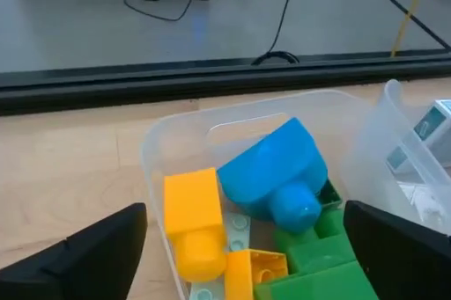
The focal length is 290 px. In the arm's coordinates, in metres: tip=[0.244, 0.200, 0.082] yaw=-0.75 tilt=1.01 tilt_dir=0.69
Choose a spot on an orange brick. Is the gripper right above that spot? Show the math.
Orange brick: at (194, 218)
Where the gripper would land: (218, 252)
Gap right in the picture ≈ -0.014 m
Gap up in the picture ≈ 0.016 m
Picture right, in the arm's axes = (cos(yaw), sin(yaw)) = (cos(-0.75), sin(-0.75)) = (0.732, -0.682)
Picture up, in the arm's axes = (-sin(yaw), cos(yaw)) = (0.682, 0.732)
Move = gap right × picture right + gap up × picture up = -0.014 × (0.732, -0.682) + 0.016 × (0.682, 0.732) = (0.001, 0.021) m
New position = tip + move = (0.244, 0.200) + (0.001, 0.021) = (0.245, 0.221) m
Distance to move = √(0.001² + 0.021²) = 0.021 m
Lined up (within 0.02 m)? 0.021 ≥ 0.02, so no
